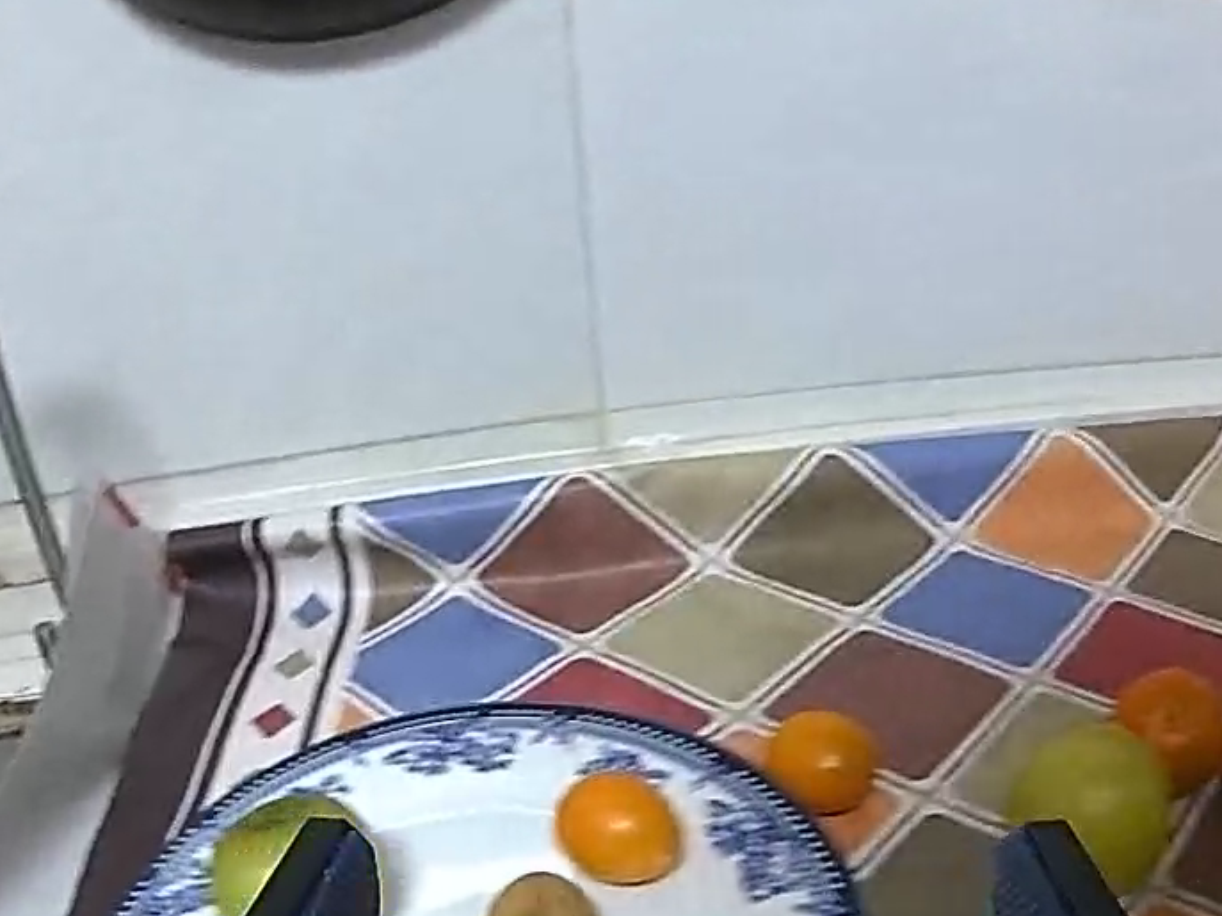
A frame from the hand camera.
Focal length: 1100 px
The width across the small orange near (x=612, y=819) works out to 35 mm.
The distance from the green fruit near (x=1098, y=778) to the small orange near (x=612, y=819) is 137 mm.
